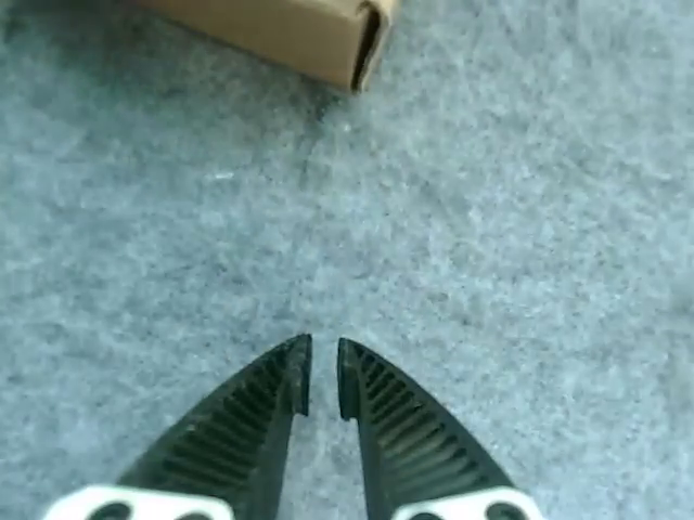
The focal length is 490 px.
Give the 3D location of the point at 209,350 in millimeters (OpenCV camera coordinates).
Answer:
(-36, 22, 119)

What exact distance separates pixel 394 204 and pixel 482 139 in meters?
0.030

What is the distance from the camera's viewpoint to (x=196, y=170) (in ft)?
0.415

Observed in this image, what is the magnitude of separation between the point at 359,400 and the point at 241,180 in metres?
0.064

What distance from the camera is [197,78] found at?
0.421 feet

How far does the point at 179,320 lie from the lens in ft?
0.393

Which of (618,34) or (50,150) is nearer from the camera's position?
(50,150)

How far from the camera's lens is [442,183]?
5.24 inches

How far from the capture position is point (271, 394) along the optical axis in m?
0.100

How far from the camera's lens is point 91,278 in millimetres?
119

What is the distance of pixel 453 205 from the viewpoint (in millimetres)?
133

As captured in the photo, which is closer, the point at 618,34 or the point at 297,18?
the point at 297,18

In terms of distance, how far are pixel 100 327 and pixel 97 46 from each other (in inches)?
2.85

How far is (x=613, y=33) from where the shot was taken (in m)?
0.145

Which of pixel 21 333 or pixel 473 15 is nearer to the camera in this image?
pixel 21 333

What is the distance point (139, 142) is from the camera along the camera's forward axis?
0.126 metres

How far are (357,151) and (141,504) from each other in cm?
9.4

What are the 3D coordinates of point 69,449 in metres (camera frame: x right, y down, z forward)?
(-0.067, 0.044, 0.114)

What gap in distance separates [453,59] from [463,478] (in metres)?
0.110

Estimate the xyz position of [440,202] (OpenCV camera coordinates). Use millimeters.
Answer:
(23, -16, 133)

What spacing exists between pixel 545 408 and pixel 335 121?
9.5 centimetres
